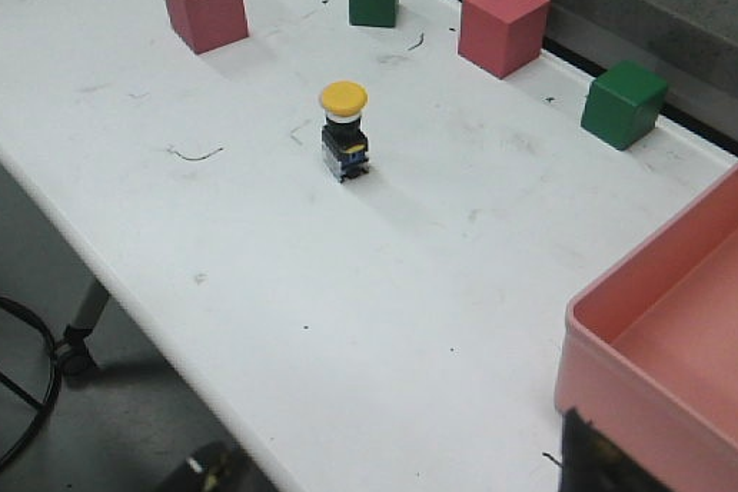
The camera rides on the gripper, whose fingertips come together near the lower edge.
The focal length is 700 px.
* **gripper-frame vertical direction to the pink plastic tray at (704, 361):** down
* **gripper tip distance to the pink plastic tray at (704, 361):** 42.9 centimeters
